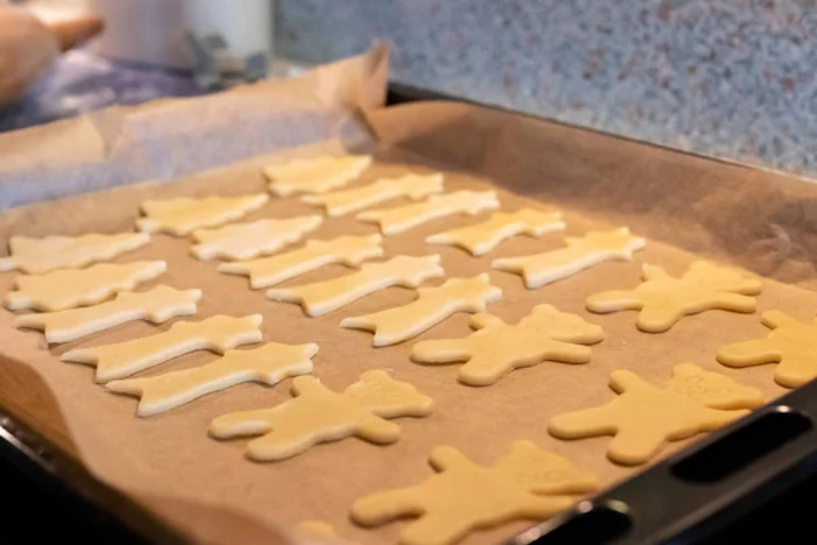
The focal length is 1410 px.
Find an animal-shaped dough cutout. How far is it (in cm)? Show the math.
Position in the image: (324, 416)
Edge pixels: (213, 435), (430, 399)
Apparent size = √((430 - 213)² + (435 - 399)²) = 220 px
Actual size ≈ 6.8 cm
Depth = focal length × actual size / apparent size = 1410 × 6.8 / 220 = 43.6 cm
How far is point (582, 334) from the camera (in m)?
0.489
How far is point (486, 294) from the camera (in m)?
0.523
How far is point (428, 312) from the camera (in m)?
0.506
